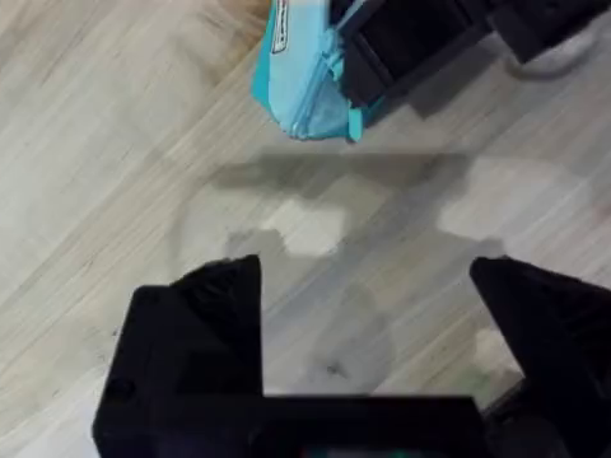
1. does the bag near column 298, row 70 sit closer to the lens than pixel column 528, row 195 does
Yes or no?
Yes.
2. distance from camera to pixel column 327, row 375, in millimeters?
328 millimeters.
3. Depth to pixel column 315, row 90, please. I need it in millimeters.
243 millimeters.
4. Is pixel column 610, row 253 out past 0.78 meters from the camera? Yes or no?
No.
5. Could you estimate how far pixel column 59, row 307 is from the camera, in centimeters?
32.8 centimeters.
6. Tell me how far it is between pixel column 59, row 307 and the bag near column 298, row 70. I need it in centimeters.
24.2 centimeters.
